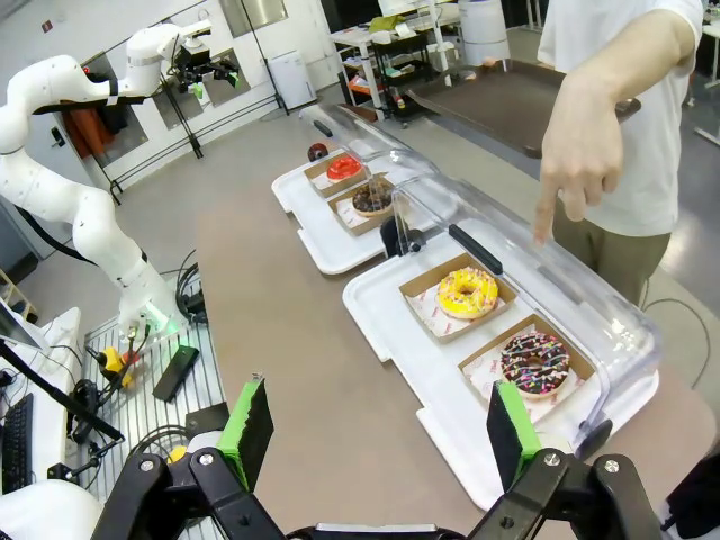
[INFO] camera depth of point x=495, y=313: 59.4 cm
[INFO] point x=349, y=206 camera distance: 89.6 cm
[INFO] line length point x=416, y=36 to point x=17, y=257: 451.8 cm
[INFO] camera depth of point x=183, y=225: 288.1 cm
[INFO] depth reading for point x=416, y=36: 282.6 cm
